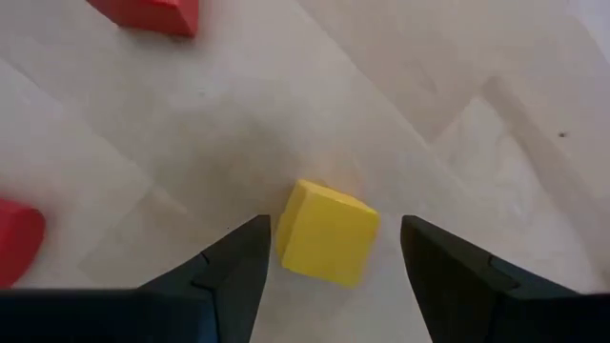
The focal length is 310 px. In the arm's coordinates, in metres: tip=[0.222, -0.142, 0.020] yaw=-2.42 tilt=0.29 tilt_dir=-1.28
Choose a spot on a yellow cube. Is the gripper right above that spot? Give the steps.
Yellow cube: pixel (326, 233)
Where the gripper would land: (334, 225)
Gap right in the picture ~ -0.003 m
Gap up in the picture ~ -0.003 m
Picture right, in the arm's axes = (cos(yaw), sin(yaw)) = (cos(-2.42), sin(-2.42)) = (-0.751, -0.661)
Picture up, in the arm's axes = (-sin(yaw), cos(yaw)) = (0.661, -0.751)
Move = gap right * picture right + gap up * picture up = -0.003 * (-0.751, -0.661) + (-0.003) * (0.661, -0.751) = (0.000, 0.004) m
New position = tip + move = (0.222, -0.142) + (0.000, 0.004) = (0.222, -0.138) m
Distance to move = sqrt(0.000**2 + 0.004**2) = 0.004 m
Lined up (within 0.02 m)? 0.004 < 0.02, so yes
